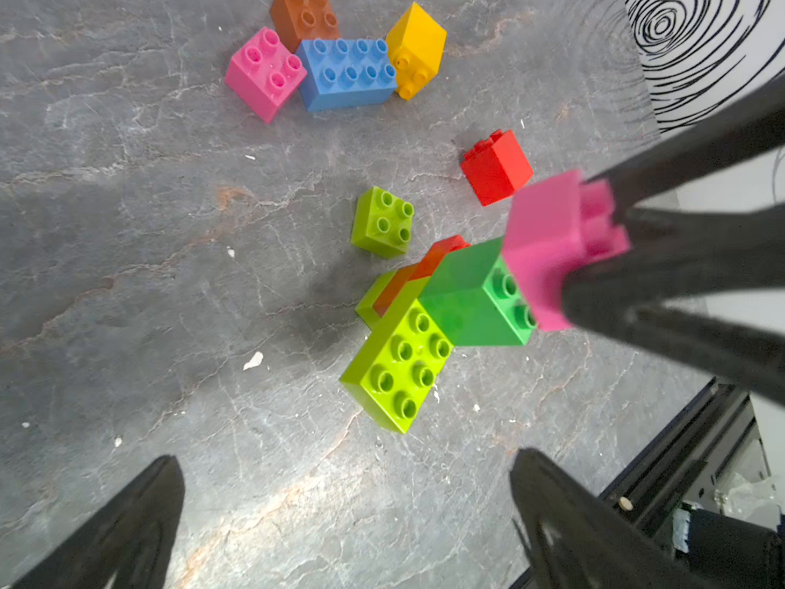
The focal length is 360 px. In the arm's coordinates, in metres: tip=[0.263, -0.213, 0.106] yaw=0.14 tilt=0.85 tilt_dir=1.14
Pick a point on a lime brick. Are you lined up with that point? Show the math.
Lime brick: at (383, 218)
Where the gripper would land if lowered straight down: (236, 416)
Gap right in the image ≈ 0.073 m
Gap up in the image ≈ 0.101 m
Image right, in the arm's axes = (cos(yaw), sin(yaw)) = (cos(0.14), sin(0.14)) = (0.990, 0.140)
Image up, in the arm's axes = (-sin(yaw), cos(yaw)) = (-0.140, 0.990)
Move = gap right · image right + gap up · image up = 0.073 · (0.990, 0.140) + 0.101 · (-0.140, 0.990) = (0.058, 0.110) m
Target = tip + move = (0.263, -0.213) + (0.058, 0.110) = (0.321, -0.103) m
Length of the move = √(0.058² + 0.110²) = 0.124 m
Lined up (within 0.02 m)? 0.124 ≥ 0.02, so no
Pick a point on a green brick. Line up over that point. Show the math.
Green brick: at (390, 375)
Where the gripper would land if lowered straight down: (236, 416)
Gap right in the image ≈ 0.047 m
Gap up in the image ≈ 0.020 m
Image right, in the arm's axes = (cos(yaw), sin(yaw)) = (cos(0.14), sin(0.14)) = (0.990, 0.140)
Image up, in the arm's axes = (-sin(yaw), cos(yaw)) = (-0.140, 0.990)
Move = gap right · image right + gap up · image up = 0.047 · (0.990, 0.140) + 0.020 · (-0.140, 0.990) = (0.044, 0.026) m
Target = tip + move = (0.263, -0.213) + (0.044, 0.026) = (0.307, -0.187) m
Length of the move = √(0.044² + 0.026²) = 0.051 m
Lined up already (within 0.02 m)? 0.051 ≥ 0.02, so no
